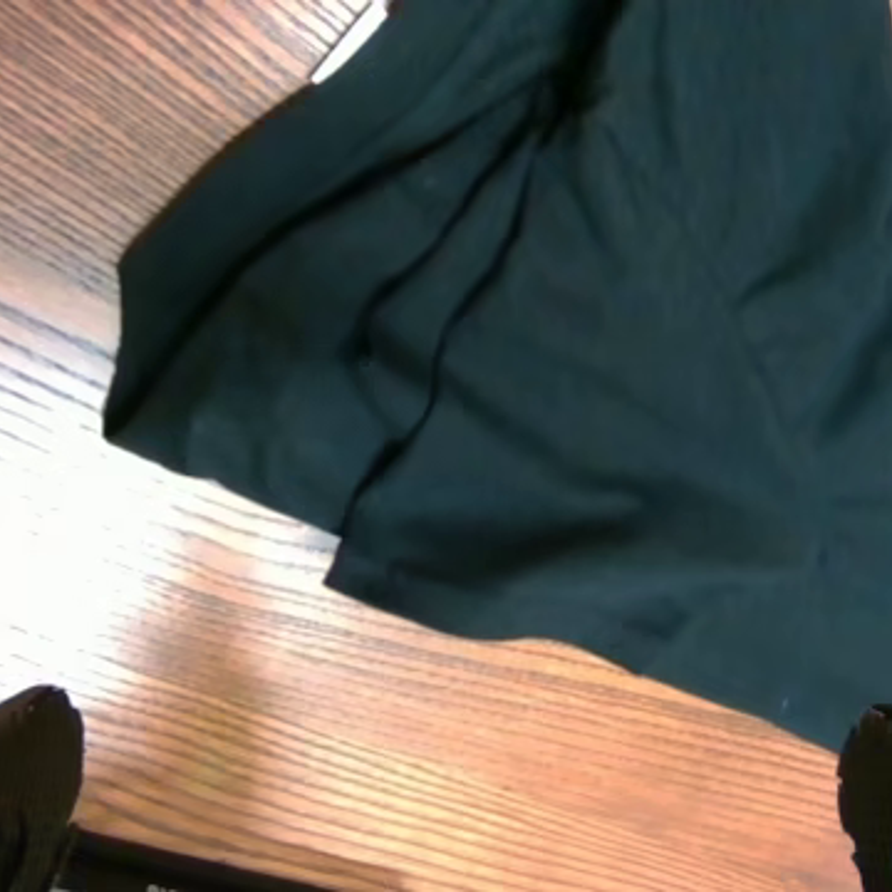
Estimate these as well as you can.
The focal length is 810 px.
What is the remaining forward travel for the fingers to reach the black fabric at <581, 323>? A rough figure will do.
7 inches
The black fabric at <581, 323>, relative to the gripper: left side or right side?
right
